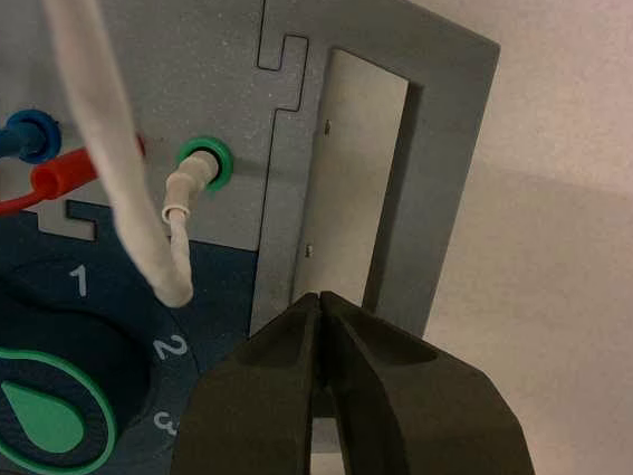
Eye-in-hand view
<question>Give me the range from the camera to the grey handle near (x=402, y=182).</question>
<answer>4.6 inches</answer>
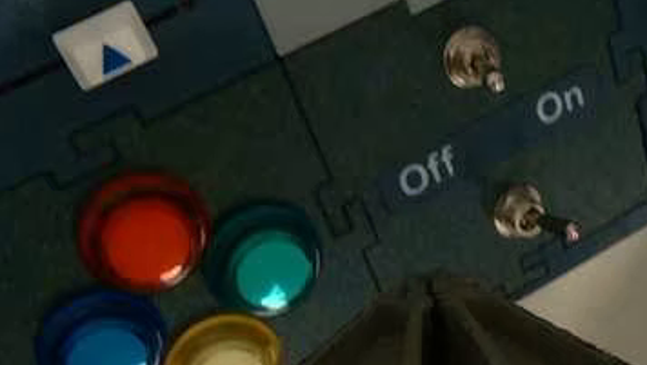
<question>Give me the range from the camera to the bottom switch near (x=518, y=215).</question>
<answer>9.3 inches</answer>
